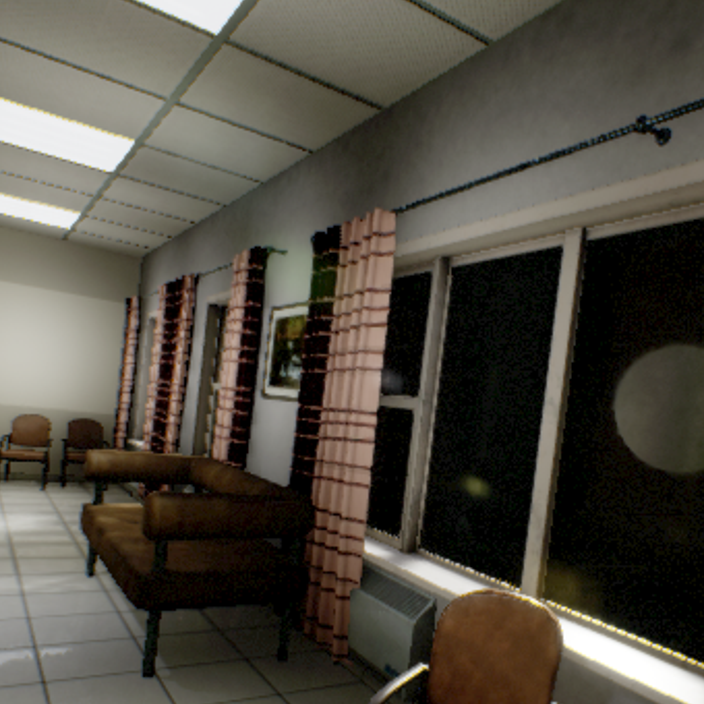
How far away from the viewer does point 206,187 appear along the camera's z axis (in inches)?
251

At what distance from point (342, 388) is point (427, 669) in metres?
2.00

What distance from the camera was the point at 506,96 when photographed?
319 centimetres

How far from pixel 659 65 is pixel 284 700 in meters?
3.22

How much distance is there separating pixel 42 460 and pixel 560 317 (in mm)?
7876

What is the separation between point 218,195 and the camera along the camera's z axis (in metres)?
6.56

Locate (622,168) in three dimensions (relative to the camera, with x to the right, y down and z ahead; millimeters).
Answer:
(1022, -672, 2478)

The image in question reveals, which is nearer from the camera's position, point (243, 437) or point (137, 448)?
point (243, 437)

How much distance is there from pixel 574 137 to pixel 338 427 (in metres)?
2.01

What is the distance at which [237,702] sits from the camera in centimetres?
313

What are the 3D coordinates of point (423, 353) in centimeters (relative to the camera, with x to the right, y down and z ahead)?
(43, 3, 379)

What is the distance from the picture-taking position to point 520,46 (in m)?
3.15

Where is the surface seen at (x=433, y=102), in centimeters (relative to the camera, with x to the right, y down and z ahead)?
(47, -131, 376)

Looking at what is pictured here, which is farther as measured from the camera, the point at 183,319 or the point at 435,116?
the point at 183,319

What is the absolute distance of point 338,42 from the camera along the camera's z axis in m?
3.57

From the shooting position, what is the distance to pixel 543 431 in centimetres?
278

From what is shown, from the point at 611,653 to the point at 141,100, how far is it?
4302 millimetres

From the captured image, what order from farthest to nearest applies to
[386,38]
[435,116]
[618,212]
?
1. [435,116]
2. [386,38]
3. [618,212]

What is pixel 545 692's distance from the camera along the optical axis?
6.31ft

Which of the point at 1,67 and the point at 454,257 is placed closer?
the point at 454,257

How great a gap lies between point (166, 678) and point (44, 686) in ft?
1.79

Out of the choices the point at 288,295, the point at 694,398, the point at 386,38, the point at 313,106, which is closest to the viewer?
the point at 694,398

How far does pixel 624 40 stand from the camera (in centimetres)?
259
